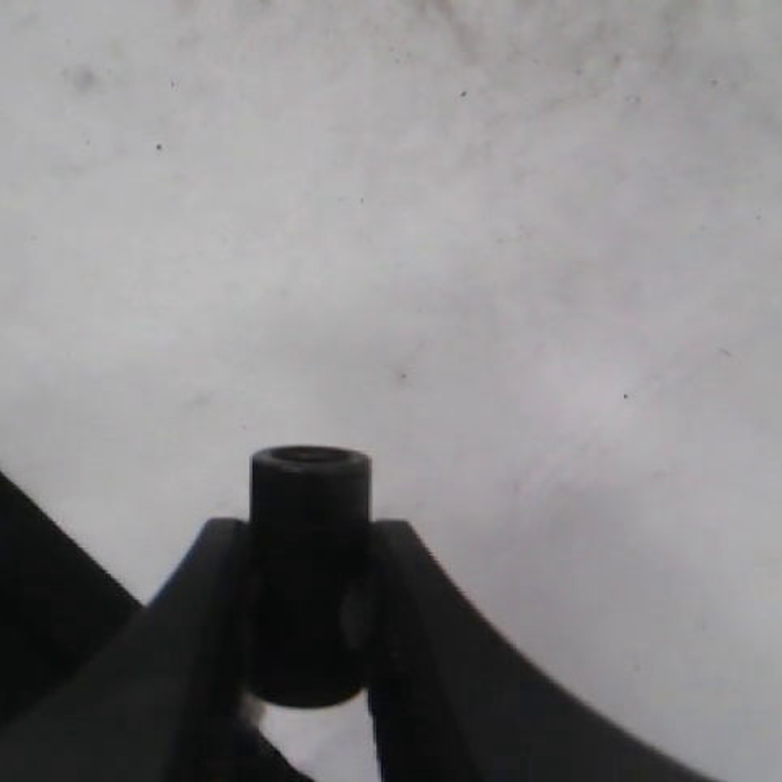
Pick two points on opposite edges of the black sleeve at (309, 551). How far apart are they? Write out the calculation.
Real span ≈ 3.5 cm
Edge pixels: (308, 708), (311, 447)
Span in the image = √((311 − 308)² + (708 − 447)²) = 261 px
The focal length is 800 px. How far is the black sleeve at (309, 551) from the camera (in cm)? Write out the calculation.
Distance from the camera = focal length × real span ÷ span in the image = 800 × 3.5 ÷ 261 = 10.7 cm
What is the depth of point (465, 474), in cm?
29.8
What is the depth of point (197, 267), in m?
0.29
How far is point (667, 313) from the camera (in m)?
0.30
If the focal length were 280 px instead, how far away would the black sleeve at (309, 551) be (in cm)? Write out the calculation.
Distance from the camera = focal length × real span ÷ span in the image = 280 × 3.5 ÷ 261 = 3.8 cm
